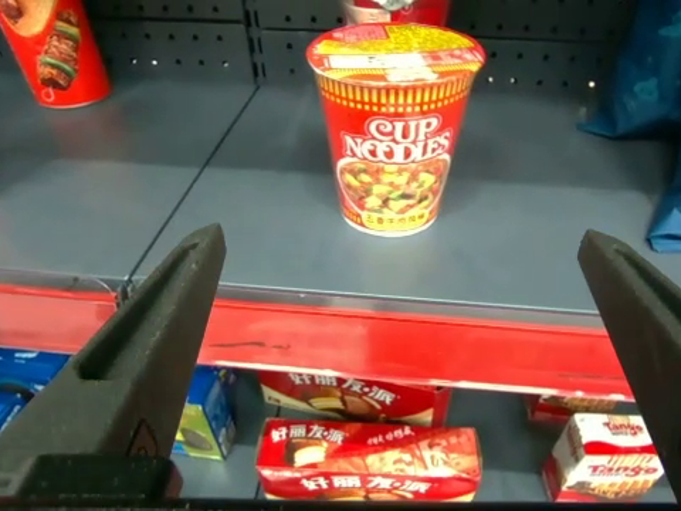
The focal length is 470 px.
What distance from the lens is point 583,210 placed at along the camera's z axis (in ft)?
1.029

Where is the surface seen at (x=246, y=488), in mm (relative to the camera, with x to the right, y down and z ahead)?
(-115, 289, 587)

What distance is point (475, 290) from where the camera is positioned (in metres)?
0.261

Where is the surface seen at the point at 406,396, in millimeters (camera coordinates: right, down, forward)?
(81, 172, 566)

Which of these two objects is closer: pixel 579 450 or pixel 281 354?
pixel 281 354

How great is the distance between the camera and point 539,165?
0.360 meters

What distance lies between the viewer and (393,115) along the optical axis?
233 millimetres

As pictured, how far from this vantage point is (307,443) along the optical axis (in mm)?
511

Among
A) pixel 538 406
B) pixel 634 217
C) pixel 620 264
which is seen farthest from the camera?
pixel 538 406

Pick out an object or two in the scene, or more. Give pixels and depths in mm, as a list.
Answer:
- noodle cup (396, 128): 239 mm

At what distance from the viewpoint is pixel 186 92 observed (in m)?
0.472

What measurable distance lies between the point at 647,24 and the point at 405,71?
0.260 metres

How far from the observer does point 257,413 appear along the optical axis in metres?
0.648

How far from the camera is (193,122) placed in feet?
1.395

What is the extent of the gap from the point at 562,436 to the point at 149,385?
1.835ft

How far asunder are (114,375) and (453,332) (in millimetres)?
198

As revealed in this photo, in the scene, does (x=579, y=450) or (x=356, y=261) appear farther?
(x=579, y=450)

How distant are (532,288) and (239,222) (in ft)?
0.621
